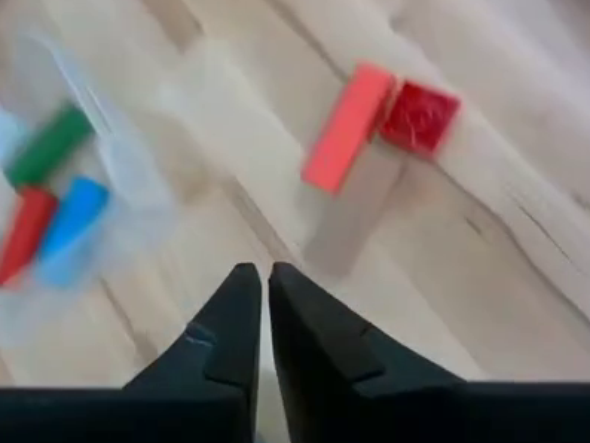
Who is nearer to the camera, the red cube seen at 416,115 or the spot at 153,286?
Answer: When the red cube seen at 416,115 and the spot at 153,286 are compared by distance to the camera, the closer is the red cube seen at 416,115.
How far into the scene is the red bar seen at 348,127, counting from the camera? In centimeters, please.
Answer: Along the camera's viewing axis, the red bar seen at 348,127 is 28.4 centimeters out.
What's the depth to the spot at 141,280? In centimeters, please.
Answer: The estimated depth of the spot at 141,280 from the camera is 31.6 centimeters.
is the spot at 497,257 further away than 20 centimeters from cam
(Y/N)
Answer: Y.
Tell me if the spot at 248,193 is nearer to the camera than 60 centimeters. (Y/N)
Answer: Y.
What is the depth value of the spot at 242,170? In centimeters, please.
Answer: The spot at 242,170 appears at a camera distance of 31.1 centimeters.
